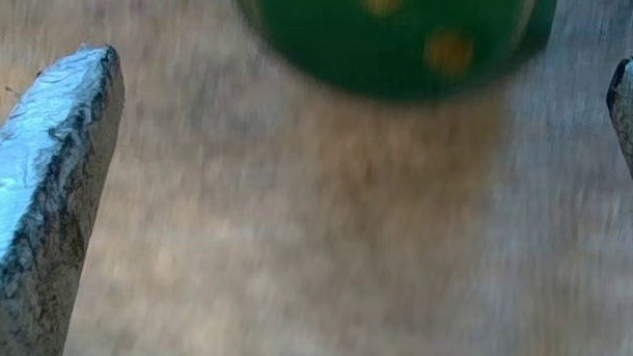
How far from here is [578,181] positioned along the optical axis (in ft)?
0.561

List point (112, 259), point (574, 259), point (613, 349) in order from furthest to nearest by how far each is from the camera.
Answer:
point (112, 259)
point (613, 349)
point (574, 259)

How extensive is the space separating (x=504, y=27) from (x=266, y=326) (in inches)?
7.26

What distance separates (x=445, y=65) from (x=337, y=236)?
116 mm

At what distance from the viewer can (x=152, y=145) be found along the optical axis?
8.04 inches

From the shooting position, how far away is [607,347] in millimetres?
212

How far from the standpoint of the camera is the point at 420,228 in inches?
7.78

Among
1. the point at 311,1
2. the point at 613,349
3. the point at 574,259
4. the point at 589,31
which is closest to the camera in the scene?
the point at 311,1

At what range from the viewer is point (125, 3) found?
0.170 m

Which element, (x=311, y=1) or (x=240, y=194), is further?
(x=240, y=194)

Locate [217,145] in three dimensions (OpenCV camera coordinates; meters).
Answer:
(-0.029, -0.010, 0.197)

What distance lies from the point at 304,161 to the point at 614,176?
82 mm

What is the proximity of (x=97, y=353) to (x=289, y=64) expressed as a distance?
239 mm

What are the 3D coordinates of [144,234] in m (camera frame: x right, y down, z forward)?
(-0.060, 0.019, 0.236)

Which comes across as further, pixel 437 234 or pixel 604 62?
pixel 437 234

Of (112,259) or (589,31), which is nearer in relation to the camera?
(589,31)

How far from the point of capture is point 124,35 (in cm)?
17.8

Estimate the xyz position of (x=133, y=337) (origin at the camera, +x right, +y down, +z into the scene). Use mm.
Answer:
(-78, 67, 288)

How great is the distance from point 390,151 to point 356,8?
0.287 ft

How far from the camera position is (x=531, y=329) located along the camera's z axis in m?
0.216

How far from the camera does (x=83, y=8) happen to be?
0.175 metres

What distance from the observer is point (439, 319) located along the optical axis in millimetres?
224
